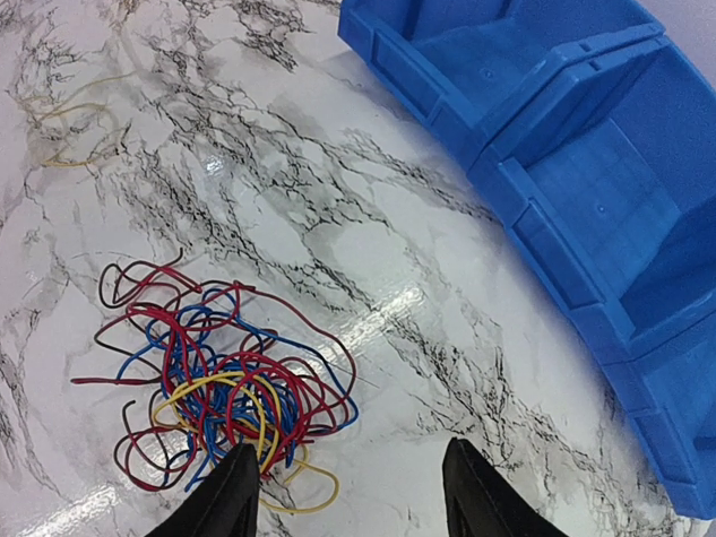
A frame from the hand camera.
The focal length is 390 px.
Prompt: depth from camera for the point at (398, 393)
Response: 21.4 cm.

Prompt: The point at (363, 122) is how far from the camera?
Response: 27.3 cm.

Prompt: Estimate, in the real 3D scene, the distance from the point at (53, 122) to the point at (359, 130).
Response: 25.6 cm.

Prompt: how far away is the point at (411, 435) from the camera in this shot
Response: 20.7 cm.

Prompt: distance camera the point at (518, 269)
Response: 25.1 cm.

Prompt: Out of the point at (100, 326) and the point at (53, 122), which is closer in?
Response: The point at (100, 326).

Prompt: How far away from the viewer does the point at (359, 130) sit?
Response: 27.0 cm.

